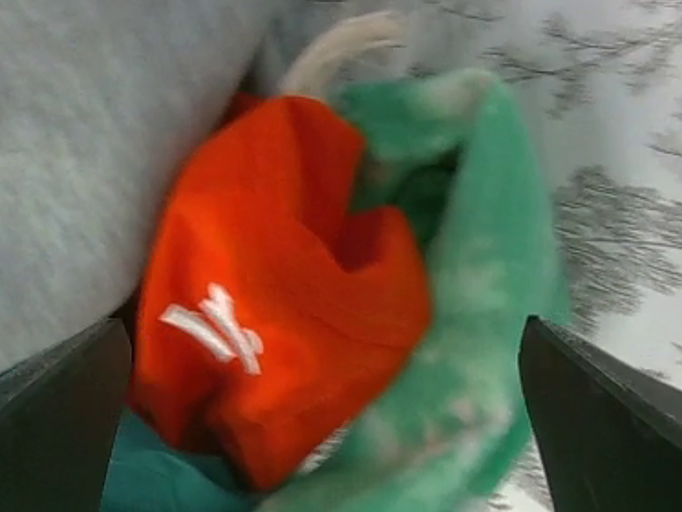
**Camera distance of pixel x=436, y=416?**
Roughly 0.200 meters.

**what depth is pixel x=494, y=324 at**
Roughly 0.197 meters.

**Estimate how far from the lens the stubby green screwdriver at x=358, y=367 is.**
This photo doesn't show any stubby green screwdriver.

